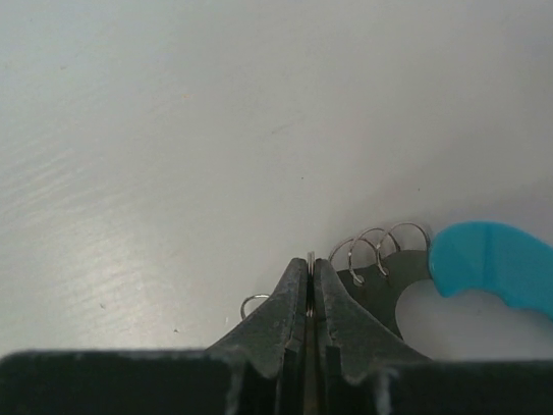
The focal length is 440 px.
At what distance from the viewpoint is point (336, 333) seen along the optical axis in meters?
0.085

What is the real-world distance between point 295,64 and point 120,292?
0.382ft

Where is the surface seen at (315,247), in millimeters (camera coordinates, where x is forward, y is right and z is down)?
(171, 15, 16)

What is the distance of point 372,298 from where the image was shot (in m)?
0.163

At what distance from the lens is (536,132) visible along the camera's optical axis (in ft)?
0.541

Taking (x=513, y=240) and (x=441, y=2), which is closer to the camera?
(x=513, y=240)

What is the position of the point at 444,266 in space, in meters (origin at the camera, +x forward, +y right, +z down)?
(0.156, 0.062, 0.022)

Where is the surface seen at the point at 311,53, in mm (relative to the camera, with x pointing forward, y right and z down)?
(183, 15, -64)

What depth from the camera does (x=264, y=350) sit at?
0.077 meters

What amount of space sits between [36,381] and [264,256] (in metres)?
0.140

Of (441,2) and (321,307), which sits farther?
(441,2)

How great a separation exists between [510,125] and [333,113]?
71 millimetres

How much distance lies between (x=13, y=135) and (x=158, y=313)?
0.099 m

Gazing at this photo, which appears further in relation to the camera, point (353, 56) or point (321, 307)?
point (353, 56)

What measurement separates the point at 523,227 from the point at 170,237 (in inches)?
5.47

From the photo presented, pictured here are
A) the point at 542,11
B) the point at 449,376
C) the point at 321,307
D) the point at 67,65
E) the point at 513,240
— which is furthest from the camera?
the point at 67,65

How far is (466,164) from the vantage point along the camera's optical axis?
167 millimetres

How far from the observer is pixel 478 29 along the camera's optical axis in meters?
0.174

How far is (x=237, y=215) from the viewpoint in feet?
0.581

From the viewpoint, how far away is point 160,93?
189mm

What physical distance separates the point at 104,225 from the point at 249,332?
11.8 cm

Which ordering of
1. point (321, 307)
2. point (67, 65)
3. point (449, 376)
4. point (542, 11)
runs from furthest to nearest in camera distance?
point (67, 65)
point (542, 11)
point (321, 307)
point (449, 376)

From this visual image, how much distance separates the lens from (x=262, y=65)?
185 millimetres
